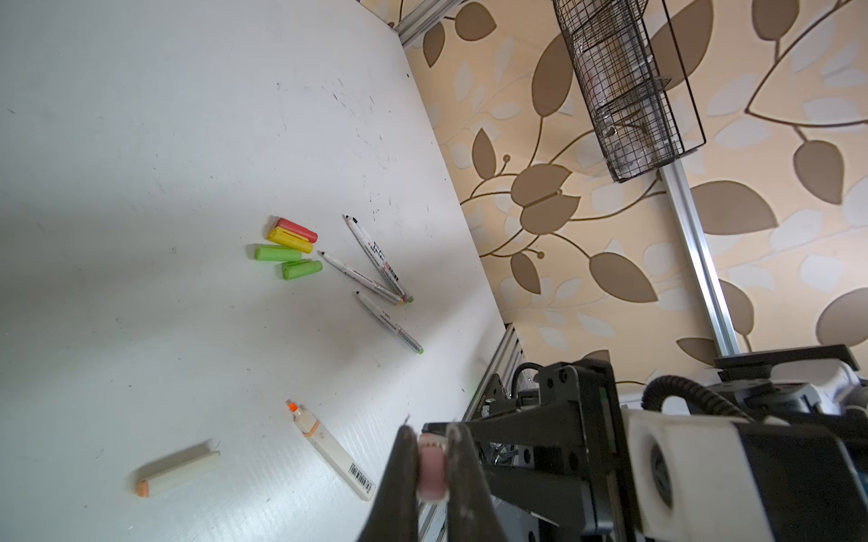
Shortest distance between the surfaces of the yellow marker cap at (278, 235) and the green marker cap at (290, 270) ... 0.009 m
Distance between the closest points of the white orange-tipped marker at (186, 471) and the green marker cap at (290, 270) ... 0.134 m
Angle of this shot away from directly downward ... 61 degrees
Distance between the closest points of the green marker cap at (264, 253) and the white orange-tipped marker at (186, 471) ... 0.137 m
